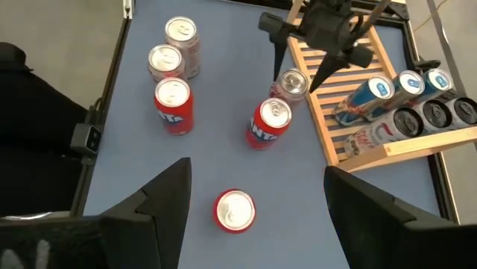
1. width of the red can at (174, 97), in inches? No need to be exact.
2
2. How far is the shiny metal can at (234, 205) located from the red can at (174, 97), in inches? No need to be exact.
7
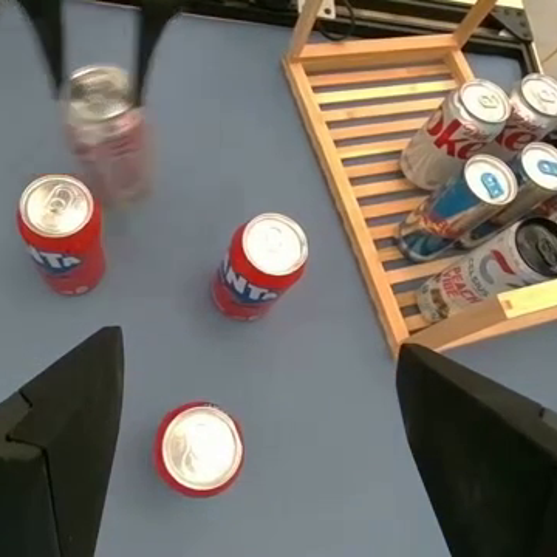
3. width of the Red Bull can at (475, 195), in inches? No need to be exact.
2
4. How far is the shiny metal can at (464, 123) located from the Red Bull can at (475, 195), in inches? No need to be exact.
4
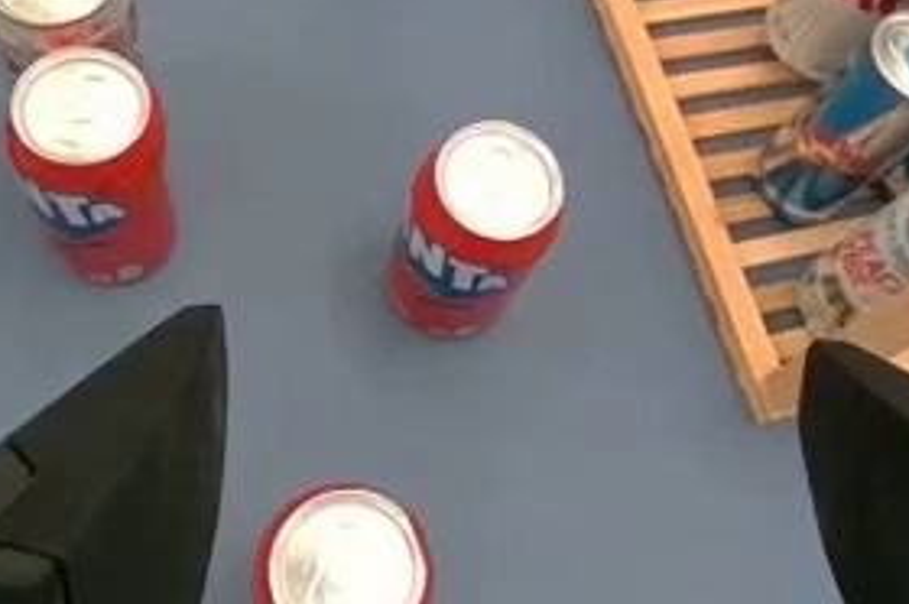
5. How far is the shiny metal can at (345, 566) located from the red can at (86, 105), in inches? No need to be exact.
8
